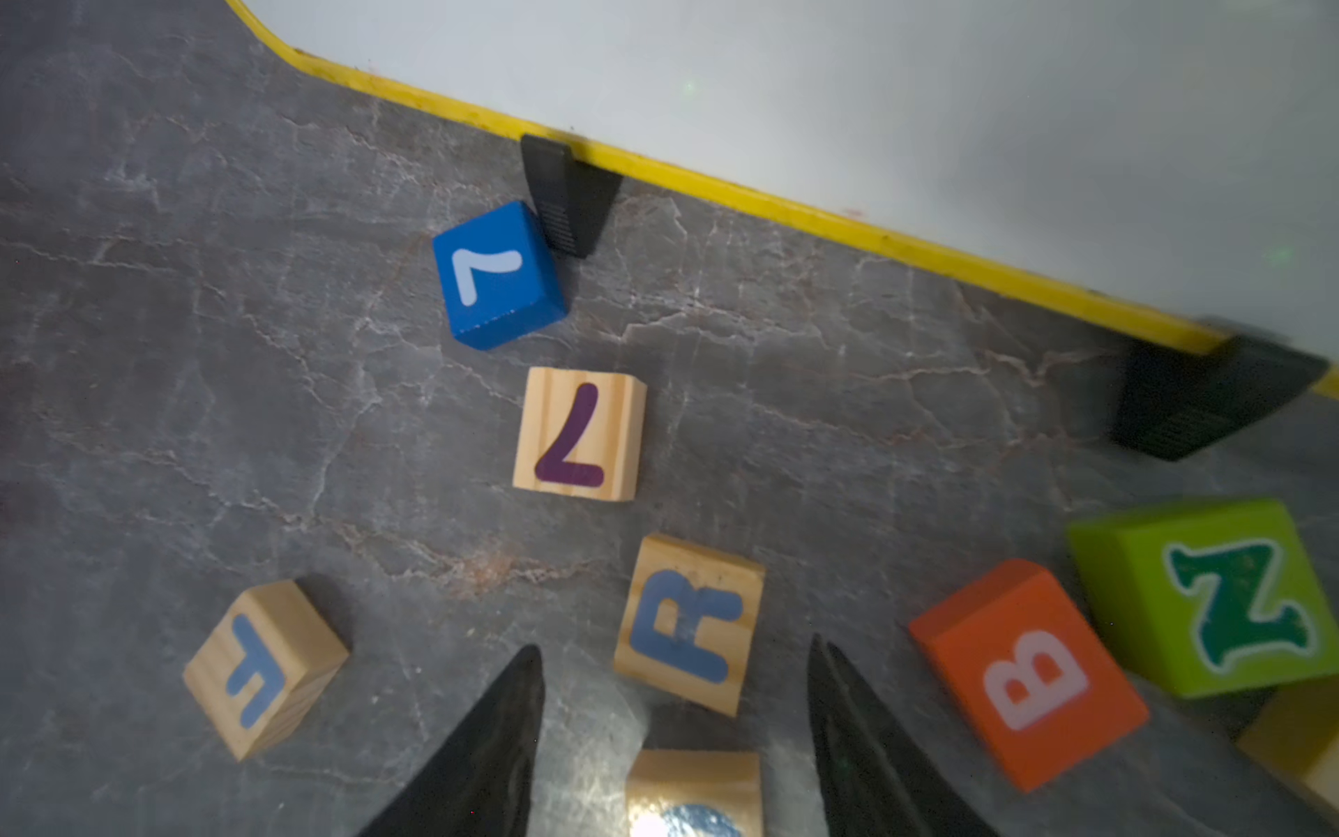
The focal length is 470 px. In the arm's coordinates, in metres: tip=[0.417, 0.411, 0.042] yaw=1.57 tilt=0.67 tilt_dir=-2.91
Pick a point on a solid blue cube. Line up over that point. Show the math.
Solid blue cube: at (495, 263)
Spot straight below the gripper: (682, 659)
Error right in the image ≈ -0.051 m
Error up in the image ≈ 0.092 m
Image right, in the arm's axes = (cos(yaw), sin(yaw)) = (cos(1.57), sin(1.57)) = (0.001, 1.000)
Image up, in the arm's axes = (-sin(yaw), cos(yaw)) = (-1.000, 0.001)
Move = error right * image right + error up * image up = -0.051 * (0.001, 1.000) + 0.092 * (-1.000, 0.001) = (-0.092, -0.051) m
Goal = tip + move = (0.417, 0.411) + (-0.092, -0.051) = (0.325, 0.360) m
Distance to move = sqrt((-0.092)^2 + (-0.051)^2) = 0.105 m
Already lined up (within 0.02 m)? 0.105 >= 0.02, so no
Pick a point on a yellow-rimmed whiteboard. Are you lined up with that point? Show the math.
Yellow-rimmed whiteboard: at (1109, 146)
Spot straight below the gripper: (682, 659)
Error right in the image ≈ 0.078 m
Error up in the image ≈ 0.088 m
Image right, in the arm's axes = (cos(yaw), sin(yaw)) = (cos(1.57), sin(1.57)) = (0.001, 1.000)
Image up, in the arm's axes = (-sin(yaw), cos(yaw)) = (-1.000, 0.001)
Move = error right * image right + error up * image up = 0.078 * (0.001, 1.000) + 0.088 * (-1.000, 0.001) = (-0.088, 0.078) m
Goal = tip + move = (0.417, 0.411) + (-0.088, 0.078) = (0.329, 0.489) m
Distance to move = sqrt((-0.088)^2 + 0.078^2) = 0.118 m
Lined up (within 0.02 m)? 0.118 >= 0.02, so no
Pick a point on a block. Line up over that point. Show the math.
Block: at (1043, 692)
Spot straight below the gripper: (682, 659)
Error right in the image ≈ 0.072 m
Error up in the image ≈ -0.002 m
Image right, in the arm's axes = (cos(yaw), sin(yaw)) = (cos(1.57), sin(1.57)) = (0.001, 1.000)
Image up, in the arm's axes = (-sin(yaw), cos(yaw)) = (-1.000, 0.001)
Move = error right * image right + error up * image up = 0.072 * (0.001, 1.000) + (-0.002) * (-1.000, 0.001) = (0.002, 0.072) m
Goal = tip + move = (0.417, 0.411) + (0.002, 0.072) = (0.419, 0.483) m
Distance to move = sqrt(0.002^2 + 0.072^2) = 0.072 m
Already lined up (within 0.02 m)? 0.072 >= 0.02, so no
